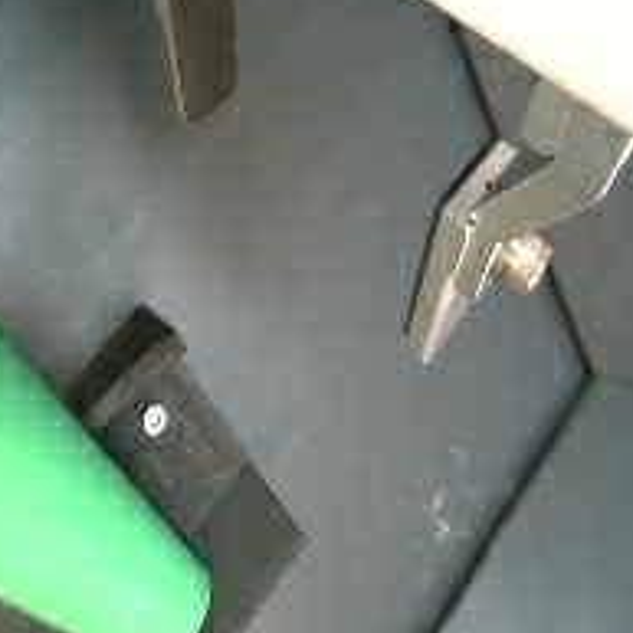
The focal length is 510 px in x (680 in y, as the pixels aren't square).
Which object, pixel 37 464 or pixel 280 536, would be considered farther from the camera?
pixel 280 536

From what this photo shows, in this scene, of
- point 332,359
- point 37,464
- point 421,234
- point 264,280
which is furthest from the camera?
point 421,234

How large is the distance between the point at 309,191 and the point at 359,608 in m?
0.180

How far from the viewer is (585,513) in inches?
13.14

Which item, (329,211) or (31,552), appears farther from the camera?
(329,211)

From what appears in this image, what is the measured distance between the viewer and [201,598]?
0.220 metres

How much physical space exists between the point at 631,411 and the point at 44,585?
35.8cm

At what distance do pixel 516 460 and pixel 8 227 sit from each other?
12.37 inches

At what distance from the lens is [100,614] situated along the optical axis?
0.543 ft

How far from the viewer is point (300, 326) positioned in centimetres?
26.8

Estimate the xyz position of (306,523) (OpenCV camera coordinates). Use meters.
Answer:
(-0.006, 0.083, 0.278)

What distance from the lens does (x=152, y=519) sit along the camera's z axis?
0.181 metres

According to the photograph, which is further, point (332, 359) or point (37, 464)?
point (332, 359)

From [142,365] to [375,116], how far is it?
0.172 m

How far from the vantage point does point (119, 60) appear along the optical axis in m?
0.217

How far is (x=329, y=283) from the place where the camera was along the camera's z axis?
274 millimetres

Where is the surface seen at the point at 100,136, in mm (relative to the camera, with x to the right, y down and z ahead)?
(-95, -59, 216)

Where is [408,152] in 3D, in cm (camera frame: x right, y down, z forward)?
(5.2, -7.0, 29.1)

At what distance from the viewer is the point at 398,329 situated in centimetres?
29.6

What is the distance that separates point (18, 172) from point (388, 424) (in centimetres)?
21.1

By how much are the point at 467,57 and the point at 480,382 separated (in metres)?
0.148

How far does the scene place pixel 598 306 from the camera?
0.343 meters

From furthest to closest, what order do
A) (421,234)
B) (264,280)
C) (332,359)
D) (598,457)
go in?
(598,457) > (421,234) > (332,359) > (264,280)
